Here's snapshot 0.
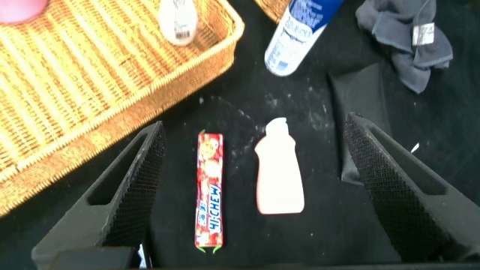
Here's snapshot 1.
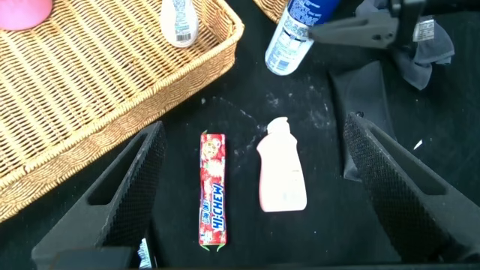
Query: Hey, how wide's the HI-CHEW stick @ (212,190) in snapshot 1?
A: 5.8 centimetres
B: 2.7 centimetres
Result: B
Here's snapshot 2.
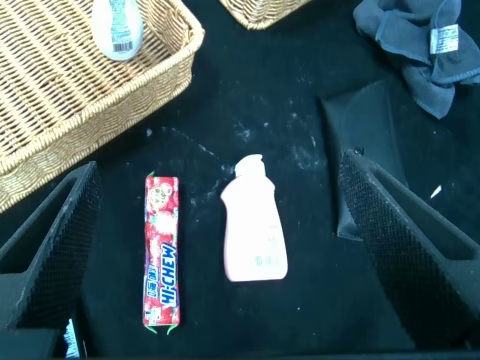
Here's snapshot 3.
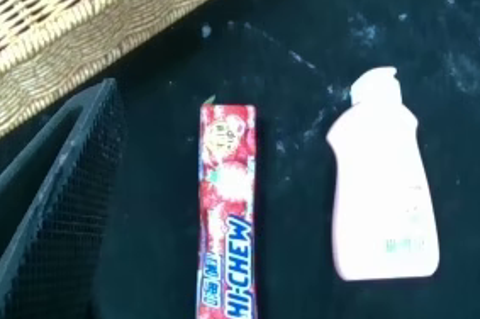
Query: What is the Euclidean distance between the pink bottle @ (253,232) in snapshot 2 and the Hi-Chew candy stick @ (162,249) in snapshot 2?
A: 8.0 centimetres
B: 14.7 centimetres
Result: A
